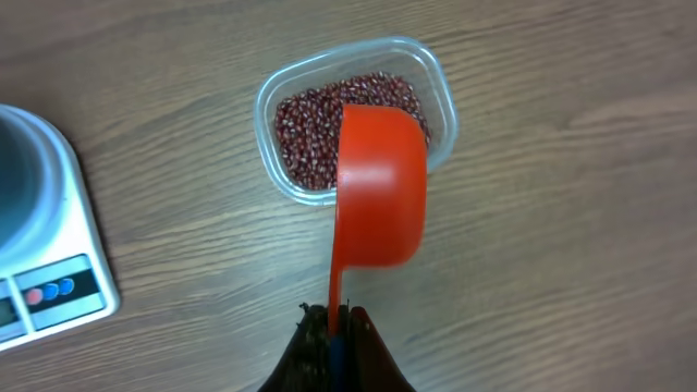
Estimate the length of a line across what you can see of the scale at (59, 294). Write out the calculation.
Actual size ~ 18.4 cm
Opposite edges: (59, 132), (59, 331)
Apparent size = 331 - 132 = 199 px
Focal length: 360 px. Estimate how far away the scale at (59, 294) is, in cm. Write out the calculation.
Distance from the camera = focal length * actual size / apparent size = 360 * 18.4 / 199 = 33.3 cm
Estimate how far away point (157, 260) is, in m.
0.343
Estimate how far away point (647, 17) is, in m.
0.374
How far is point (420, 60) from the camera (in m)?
0.295
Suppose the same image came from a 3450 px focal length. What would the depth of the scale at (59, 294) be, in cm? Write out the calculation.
Distance from the camera = focal length * actual size / apparent size = 3450 * 18.4 / 199 = 319.0 cm
